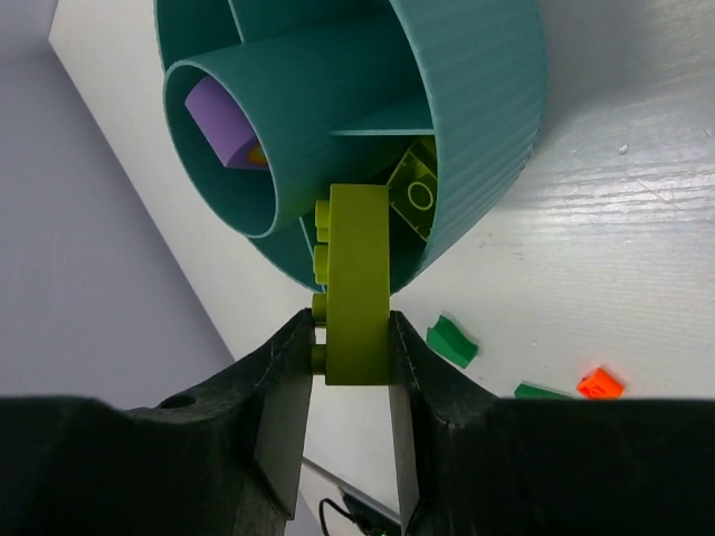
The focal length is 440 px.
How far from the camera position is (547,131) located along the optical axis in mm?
188

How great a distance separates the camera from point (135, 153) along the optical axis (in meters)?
0.538

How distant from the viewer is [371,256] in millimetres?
137

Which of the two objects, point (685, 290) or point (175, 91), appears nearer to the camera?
point (175, 91)

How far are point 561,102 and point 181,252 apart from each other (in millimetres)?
557

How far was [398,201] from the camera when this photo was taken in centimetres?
18.6

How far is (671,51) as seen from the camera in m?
0.147

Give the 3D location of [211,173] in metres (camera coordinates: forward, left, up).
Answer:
(0.172, 0.061, 0.036)

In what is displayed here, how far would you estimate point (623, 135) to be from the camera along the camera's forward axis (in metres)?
0.169

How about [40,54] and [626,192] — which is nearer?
[626,192]

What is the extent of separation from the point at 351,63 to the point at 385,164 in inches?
1.73

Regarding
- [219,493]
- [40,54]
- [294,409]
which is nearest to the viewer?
[219,493]

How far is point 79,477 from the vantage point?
0.109ft

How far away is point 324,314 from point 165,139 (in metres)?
0.402

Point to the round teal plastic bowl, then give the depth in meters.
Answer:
(492, 134), 0.133 meters

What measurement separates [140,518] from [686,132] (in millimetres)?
191

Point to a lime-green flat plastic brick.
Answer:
[358, 290]

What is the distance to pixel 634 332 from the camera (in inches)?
8.22

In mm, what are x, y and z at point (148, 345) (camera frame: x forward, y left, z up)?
(665, 332, -123)
